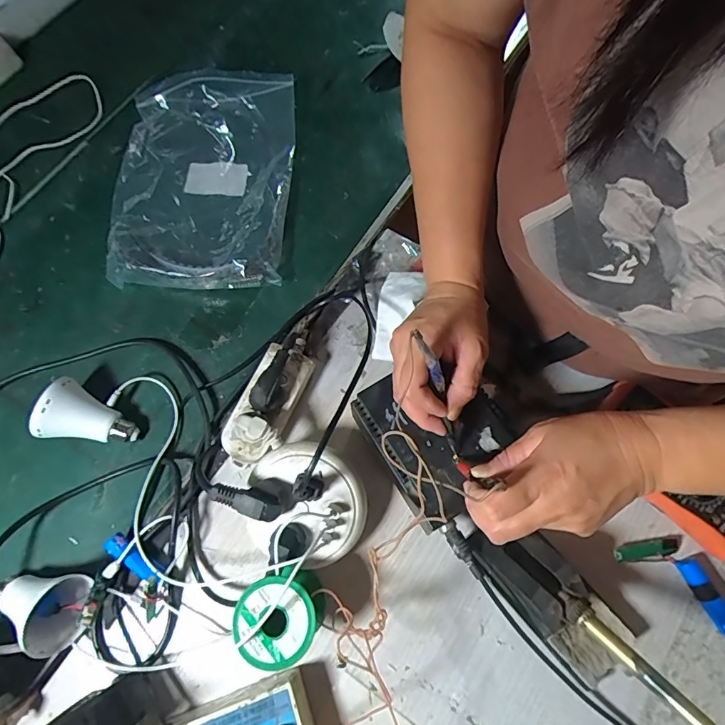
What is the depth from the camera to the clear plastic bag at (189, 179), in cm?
57.2
